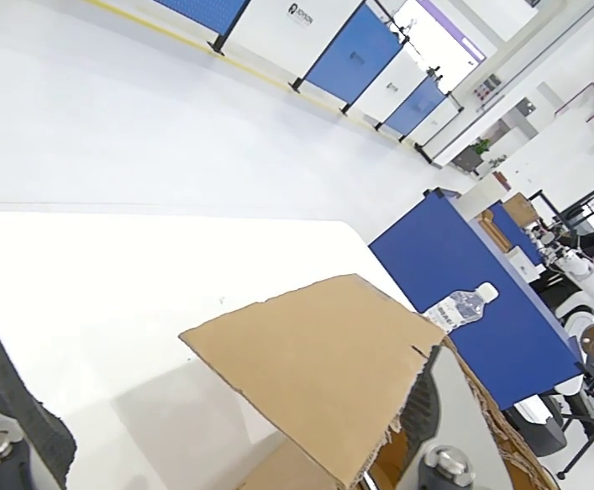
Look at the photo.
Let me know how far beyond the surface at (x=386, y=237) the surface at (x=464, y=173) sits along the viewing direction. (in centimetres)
646 centimeters
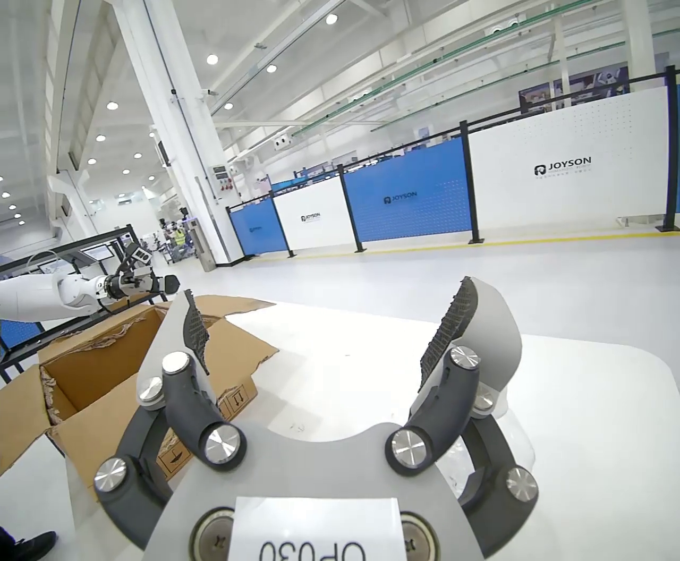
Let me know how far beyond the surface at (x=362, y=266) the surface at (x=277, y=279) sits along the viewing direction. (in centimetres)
44 centimeters
